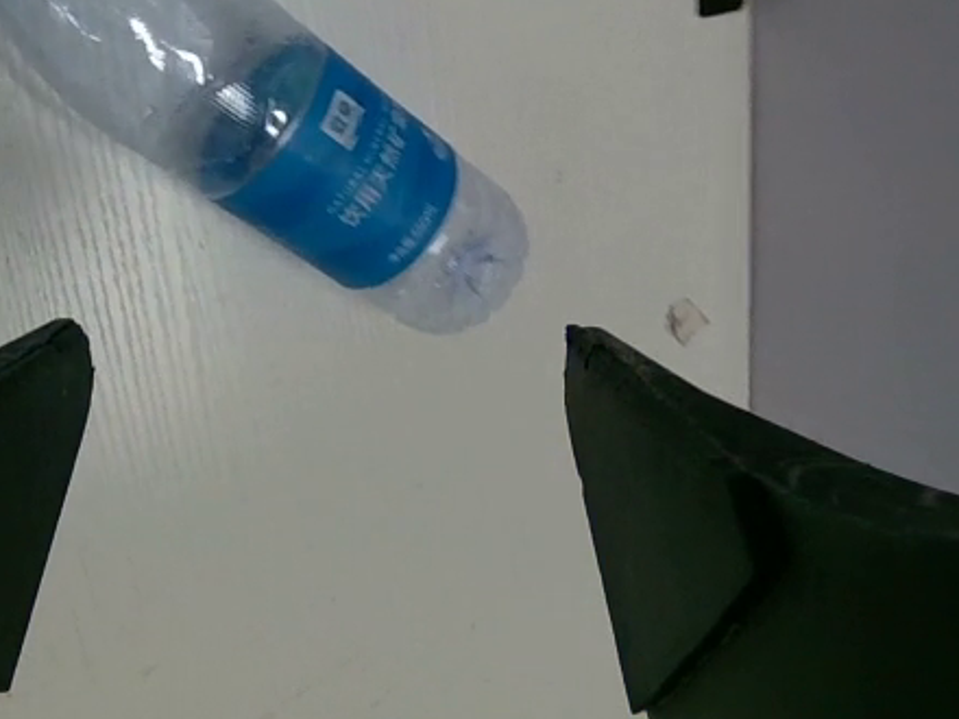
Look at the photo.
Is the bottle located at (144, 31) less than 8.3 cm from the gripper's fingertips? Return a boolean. False
